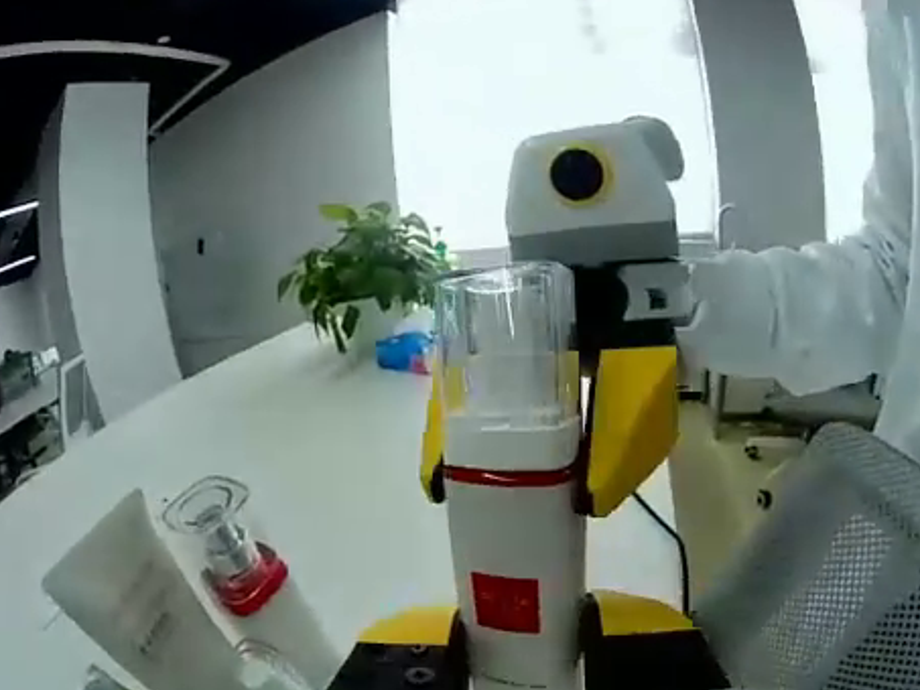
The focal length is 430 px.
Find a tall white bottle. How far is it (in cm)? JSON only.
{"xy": [510, 384], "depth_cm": 8.4}
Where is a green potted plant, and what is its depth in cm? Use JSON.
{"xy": [358, 283], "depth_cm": 81.9}
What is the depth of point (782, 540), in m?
0.199
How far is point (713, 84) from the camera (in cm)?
164.1
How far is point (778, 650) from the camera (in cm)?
17.5
